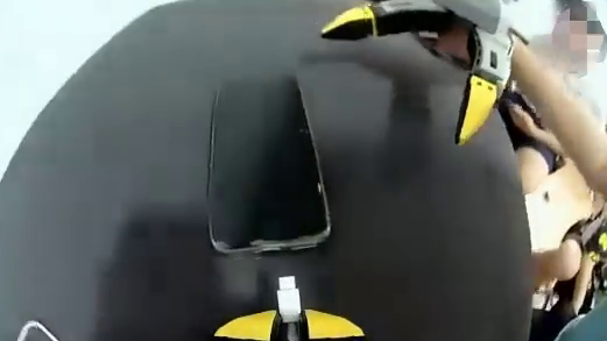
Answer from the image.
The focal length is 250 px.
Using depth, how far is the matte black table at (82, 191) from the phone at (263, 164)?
roughly 171 millimetres

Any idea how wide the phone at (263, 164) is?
roughly 81 millimetres

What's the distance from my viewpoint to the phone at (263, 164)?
roughly 173 millimetres

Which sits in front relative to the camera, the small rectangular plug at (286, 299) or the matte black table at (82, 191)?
the small rectangular plug

